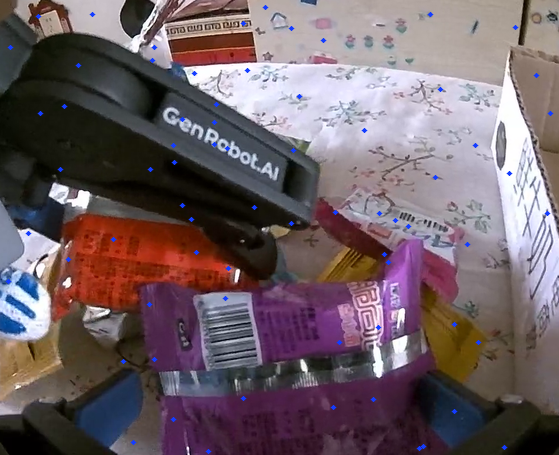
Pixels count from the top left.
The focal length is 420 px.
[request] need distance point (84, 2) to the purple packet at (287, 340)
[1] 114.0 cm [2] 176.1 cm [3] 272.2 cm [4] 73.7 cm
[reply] [1]
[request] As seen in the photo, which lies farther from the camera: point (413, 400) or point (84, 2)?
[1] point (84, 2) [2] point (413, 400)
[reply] [1]
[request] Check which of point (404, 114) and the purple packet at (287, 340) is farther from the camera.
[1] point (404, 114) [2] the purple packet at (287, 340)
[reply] [1]
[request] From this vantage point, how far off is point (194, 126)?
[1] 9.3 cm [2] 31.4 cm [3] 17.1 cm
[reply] [1]
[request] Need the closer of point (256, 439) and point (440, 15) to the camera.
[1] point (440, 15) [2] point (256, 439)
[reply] [2]
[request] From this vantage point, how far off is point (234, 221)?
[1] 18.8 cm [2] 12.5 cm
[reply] [2]
